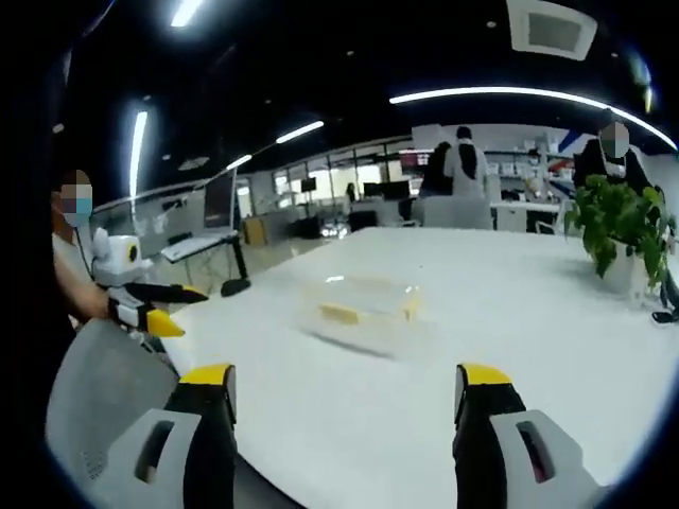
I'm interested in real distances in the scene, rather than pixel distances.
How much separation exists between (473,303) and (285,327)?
1.207 ft

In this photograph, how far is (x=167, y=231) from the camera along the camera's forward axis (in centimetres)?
400.0

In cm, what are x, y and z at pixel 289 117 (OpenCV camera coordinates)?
(-109.7, -295.3, 380.0)

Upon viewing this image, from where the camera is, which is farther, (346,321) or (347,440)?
(346,321)

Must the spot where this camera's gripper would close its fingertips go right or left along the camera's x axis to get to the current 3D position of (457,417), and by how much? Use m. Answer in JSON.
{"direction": "right", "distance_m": 0.040}

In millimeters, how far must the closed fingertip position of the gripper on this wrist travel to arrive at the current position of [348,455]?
137

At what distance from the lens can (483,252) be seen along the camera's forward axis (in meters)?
0.654

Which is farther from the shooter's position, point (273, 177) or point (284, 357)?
point (273, 177)

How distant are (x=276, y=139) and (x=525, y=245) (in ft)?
17.562

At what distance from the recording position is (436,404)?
202 millimetres

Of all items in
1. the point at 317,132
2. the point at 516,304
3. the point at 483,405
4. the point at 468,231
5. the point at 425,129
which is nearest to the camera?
the point at 483,405

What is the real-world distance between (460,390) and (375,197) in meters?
4.387

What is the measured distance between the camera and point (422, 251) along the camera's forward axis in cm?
75.3

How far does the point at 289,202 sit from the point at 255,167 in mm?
1415

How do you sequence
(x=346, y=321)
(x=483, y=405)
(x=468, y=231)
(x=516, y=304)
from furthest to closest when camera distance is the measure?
(x=468, y=231)
(x=516, y=304)
(x=346, y=321)
(x=483, y=405)

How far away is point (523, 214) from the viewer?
2.121 m

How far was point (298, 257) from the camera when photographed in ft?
2.946

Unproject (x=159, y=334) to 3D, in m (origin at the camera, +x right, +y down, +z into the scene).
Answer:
(-0.200, 0.079, 0.176)

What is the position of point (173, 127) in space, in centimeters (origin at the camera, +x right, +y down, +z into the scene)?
(-285.7, -227.0, 246.1)

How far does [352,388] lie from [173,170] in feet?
19.927

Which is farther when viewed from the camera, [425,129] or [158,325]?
[425,129]

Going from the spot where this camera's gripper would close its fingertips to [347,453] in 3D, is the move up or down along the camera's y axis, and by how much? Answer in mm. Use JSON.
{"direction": "down", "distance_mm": 132}

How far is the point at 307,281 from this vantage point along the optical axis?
62.4 centimetres

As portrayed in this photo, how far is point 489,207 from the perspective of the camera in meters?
1.181

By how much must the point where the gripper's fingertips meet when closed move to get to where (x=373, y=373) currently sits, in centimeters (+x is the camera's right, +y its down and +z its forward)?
(2.9, 9.2, 14.2)

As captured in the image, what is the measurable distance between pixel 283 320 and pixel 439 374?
1.011ft

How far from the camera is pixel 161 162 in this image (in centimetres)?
335.6
